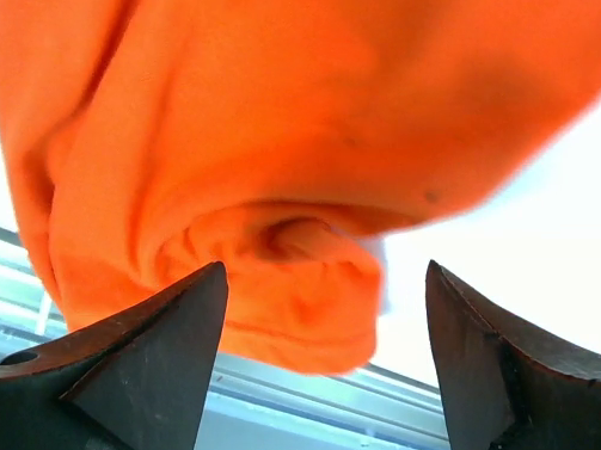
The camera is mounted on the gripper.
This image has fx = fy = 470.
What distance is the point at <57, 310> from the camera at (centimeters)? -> 24.1 centimeters
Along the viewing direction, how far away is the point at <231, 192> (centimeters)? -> 17.1 centimeters
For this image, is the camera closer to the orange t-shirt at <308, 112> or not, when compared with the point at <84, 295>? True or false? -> true
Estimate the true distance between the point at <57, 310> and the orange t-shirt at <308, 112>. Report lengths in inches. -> 6.6 inches
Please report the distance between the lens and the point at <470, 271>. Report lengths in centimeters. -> 20.7 centimeters
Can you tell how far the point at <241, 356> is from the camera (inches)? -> 9.5 inches
